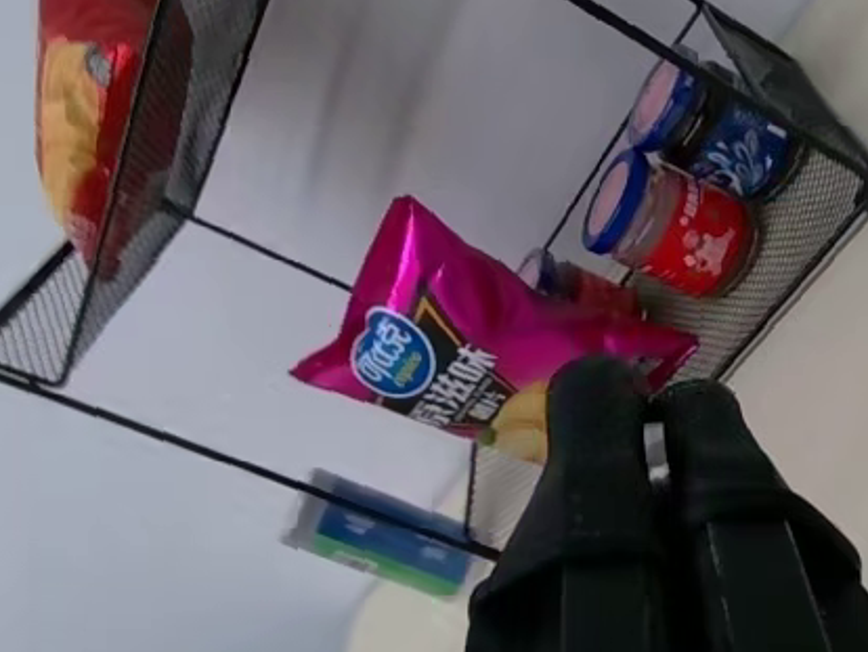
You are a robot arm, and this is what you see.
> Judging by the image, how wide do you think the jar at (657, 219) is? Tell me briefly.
That'd be about 2 in.
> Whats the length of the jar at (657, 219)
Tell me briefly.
Maybe 4 in.
